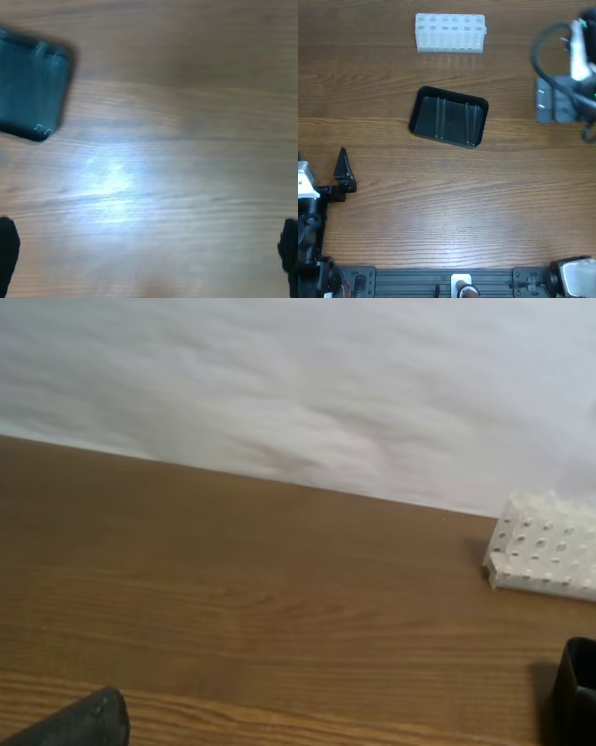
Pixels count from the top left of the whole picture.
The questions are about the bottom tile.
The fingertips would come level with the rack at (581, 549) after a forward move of 14 in.
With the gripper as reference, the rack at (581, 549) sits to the right.
